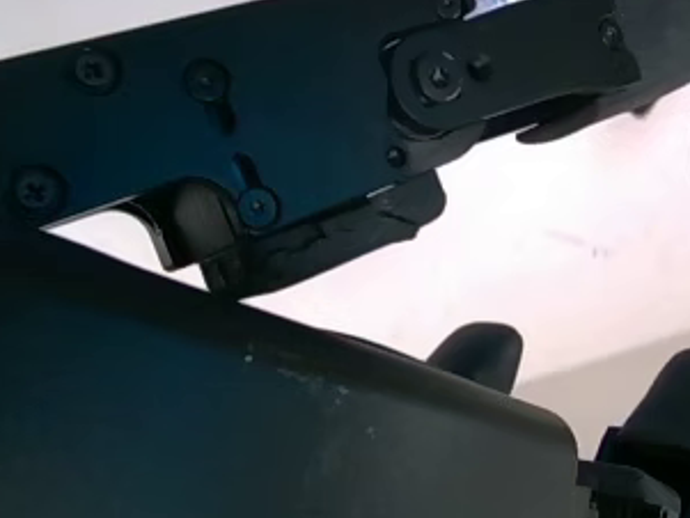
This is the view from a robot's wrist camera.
I'd like the distance from the camera to the spot at (661,154).
1) 131.8cm
2) 207.8cm
3) 53.0cm
4) 83.6cm
3) 53.0cm
The spot at (340,134) closer than 15cm to the lens?
1) No
2) Yes
2) Yes
How distant is the spot at (340,134) from the spot at (106,475)?
1) 3.9cm
2) 2.2cm
1) 3.9cm
the spot at (106,475) vs the spot at (516,273), which is further away
1) the spot at (516,273)
2) the spot at (106,475)
1) the spot at (516,273)
how far away is the spot at (562,299) from the spot at (53,328)
1) 120.7cm
2) 58.5cm
2) 58.5cm
What's the 3D distance the spot at (388,280) to the spot at (661,154)?
1) 5.8cm
2) 33.0cm
3) 10.3cm
4) 18.5cm
4) 18.5cm
Estimate depth: the spot at (562,299).
1) 92.2cm
2) 62.0cm
2) 62.0cm
